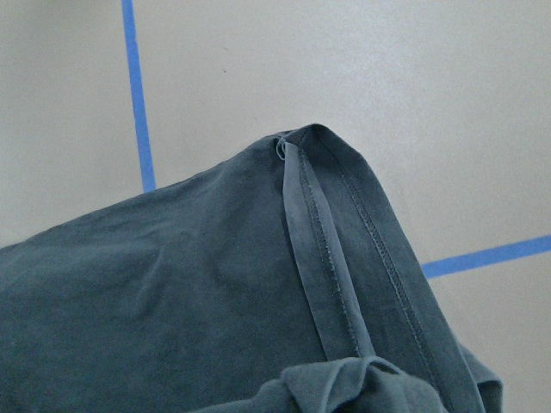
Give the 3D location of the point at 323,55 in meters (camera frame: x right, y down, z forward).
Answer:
(0.037, -0.119, 0.315)

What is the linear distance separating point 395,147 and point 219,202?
13.1cm

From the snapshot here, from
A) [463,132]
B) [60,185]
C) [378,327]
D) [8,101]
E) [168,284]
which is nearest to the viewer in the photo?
[378,327]

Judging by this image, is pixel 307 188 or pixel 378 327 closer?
pixel 378 327

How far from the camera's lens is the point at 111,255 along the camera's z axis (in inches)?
10.66

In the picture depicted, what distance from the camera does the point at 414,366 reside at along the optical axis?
0.746 ft

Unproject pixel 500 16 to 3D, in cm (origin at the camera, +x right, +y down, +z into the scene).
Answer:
(17.3, -14.5, 30.5)

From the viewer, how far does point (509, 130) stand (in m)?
0.28

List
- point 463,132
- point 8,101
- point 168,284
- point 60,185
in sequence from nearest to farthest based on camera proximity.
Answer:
point 168,284, point 463,132, point 60,185, point 8,101

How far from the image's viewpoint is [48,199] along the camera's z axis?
12.18 inches

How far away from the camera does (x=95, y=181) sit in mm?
308

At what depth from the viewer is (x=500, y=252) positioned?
25.7cm

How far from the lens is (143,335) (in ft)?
0.85

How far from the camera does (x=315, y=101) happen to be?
304 millimetres

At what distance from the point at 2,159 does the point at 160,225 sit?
161mm

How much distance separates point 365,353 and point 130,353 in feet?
0.48

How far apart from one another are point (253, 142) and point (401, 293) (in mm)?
150

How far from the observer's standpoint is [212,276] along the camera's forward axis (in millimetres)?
260

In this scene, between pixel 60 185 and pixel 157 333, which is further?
pixel 60 185

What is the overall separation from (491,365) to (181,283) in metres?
0.20

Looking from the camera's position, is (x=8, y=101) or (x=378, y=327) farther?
(x=8, y=101)

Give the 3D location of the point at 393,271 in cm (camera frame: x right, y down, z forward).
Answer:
(7.2, 4.1, 24.7)

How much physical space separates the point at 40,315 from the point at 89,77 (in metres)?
0.20
